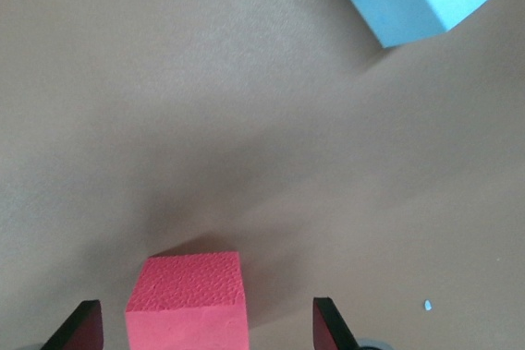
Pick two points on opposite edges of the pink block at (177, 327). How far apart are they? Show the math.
Physical size ≈ 6.0 cm
Edge pixels: (127, 331), (247, 322)
Size in the image = √((247 - 127)² + (331 - 322)²) = 120 px
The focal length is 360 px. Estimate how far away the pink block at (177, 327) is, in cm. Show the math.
Depth = focal length × physical size / size in the image = 360 × 6.0 / 120 = 18.0 cm
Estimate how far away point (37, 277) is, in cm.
22.8
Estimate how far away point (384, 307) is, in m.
0.244
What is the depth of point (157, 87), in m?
0.205
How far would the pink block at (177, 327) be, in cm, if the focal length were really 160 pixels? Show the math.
Depth = focal length × physical size / size in the image = 160 × 6.0 / 120 = 8.0 cm
